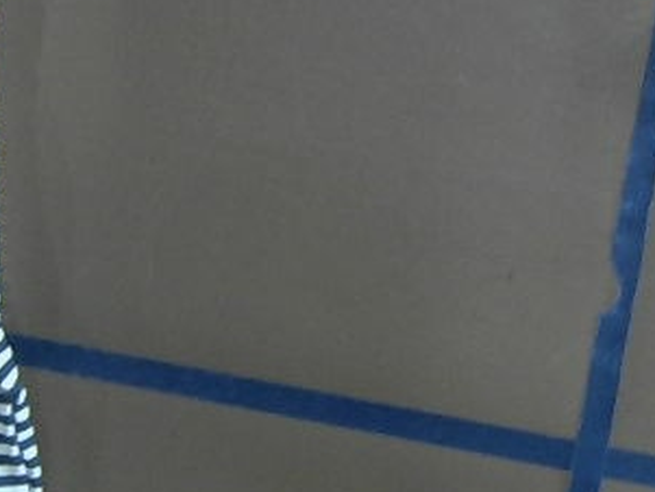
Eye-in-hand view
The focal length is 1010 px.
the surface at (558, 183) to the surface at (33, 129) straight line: 16.7 cm
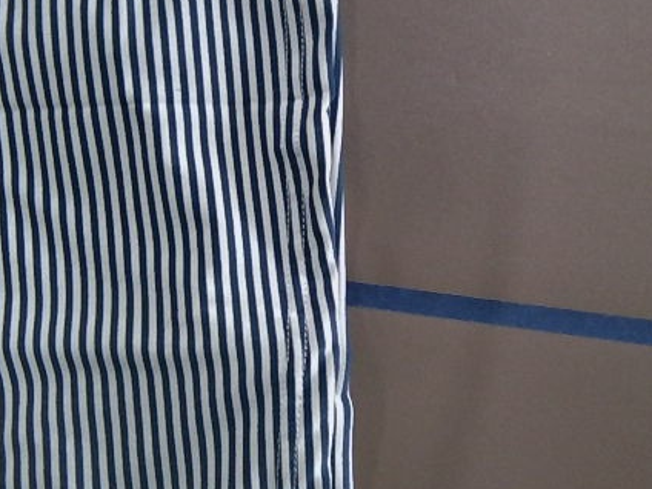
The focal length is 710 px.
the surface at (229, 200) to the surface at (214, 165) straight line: 1.6 cm
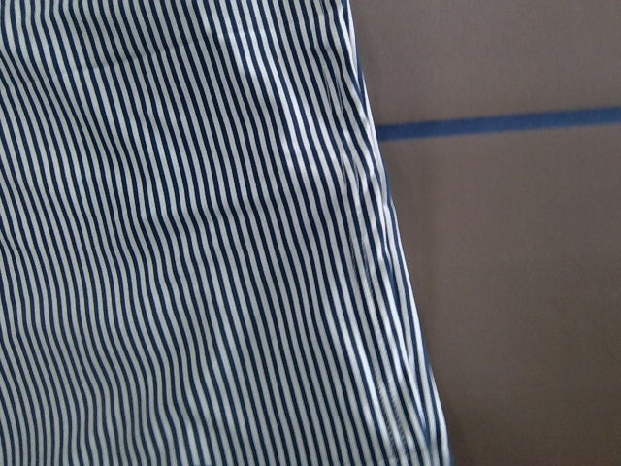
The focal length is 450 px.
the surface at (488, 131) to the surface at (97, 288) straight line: 25.9 cm
